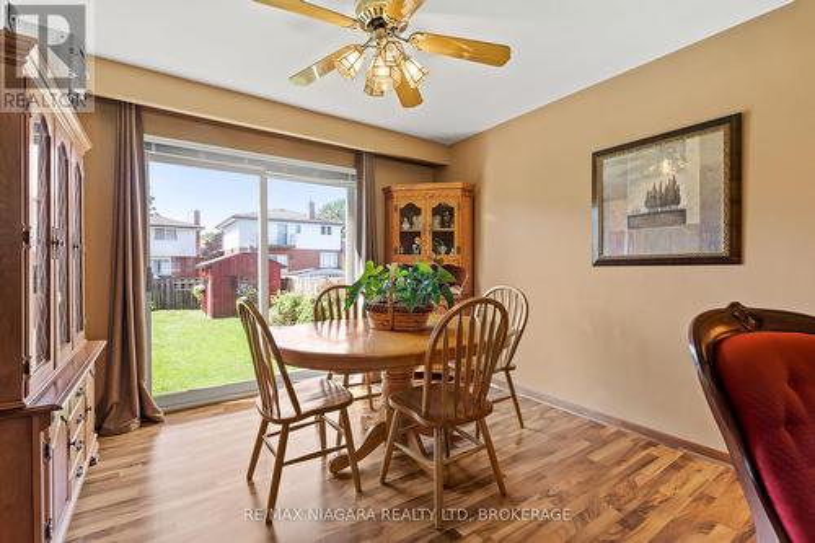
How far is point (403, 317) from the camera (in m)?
2.191
